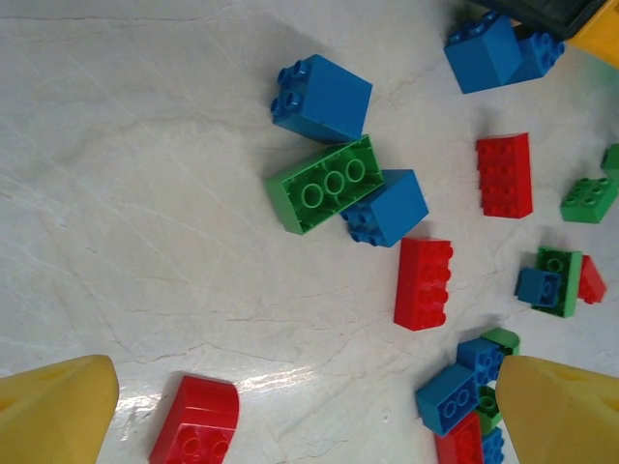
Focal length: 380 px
Q1. Reading the picture as a north-up map, is the red lego located at (198, 429) further south than the green brick located at (321, 186)? Format: JSON
A1. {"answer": "yes"}

Q2. Which way should the red lego located at (198, 429) slide to get farther from the centre of the photo, right or left? Format: JSON
A2. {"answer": "left"}

Q3. Relative to the red lego located at (198, 429), is a rightward gripper move in the camera view a move away from or toward it? Format: JSON
A3. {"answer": "away from"}

Q4. Suppose the image is rotated 180 degrees. Which of the blue brick located at (321, 103) or the red lego located at (198, 429) would end up nearer the top edge? Format: JSON
A4. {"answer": "the red lego"}

Q5. Which has less clearance from the photo's bottom edge, the blue brick located at (321, 103) or the green brick located at (321, 186)? Format: JSON
A5. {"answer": "the green brick"}

